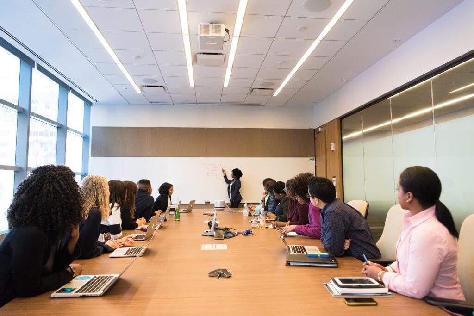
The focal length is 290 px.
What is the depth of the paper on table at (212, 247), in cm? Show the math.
Edge pixels: (200, 247), (227, 246)
Actual size parallel to the image plane ≈ 23.5 cm
Size in the image = √((227 - 200)² + (247 - 246)²) = 27 px
Depth = focal length · actual size / size in the image = 290 · 23.5 / 27 = 252.4 cm
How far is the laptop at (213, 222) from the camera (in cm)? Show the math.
Edge pixels: (215, 209), (202, 236)
Actual size parallel to the image plane ≈ 31.6 cm
Size in the image = √((215 - 202)² + (236 - 209)²) = 30 px
Depth = focal length · actual size / size in the image = 290 · 31.6 / 30 = 305.5 cm
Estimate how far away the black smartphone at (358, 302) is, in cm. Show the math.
Edge pixels: (344, 301), (376, 301)
Actual size parallel to the image plane ≈ 16.2 cm
Size in the image = 376 - 344 = 32 px
Depth = focal length · actual size / size in the image = 290 · 16.2 / 32 = 146.8 cm
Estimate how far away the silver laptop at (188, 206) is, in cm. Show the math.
Edge pixels: (180, 206), (194, 206)
Actual size parallel to the image plane ≈ 26.2 cm
Size in the image = 194 - 180 = 14 px
Depth = focal length · actual size / size in the image = 290 · 26.2 / 14 = 542.7 cm
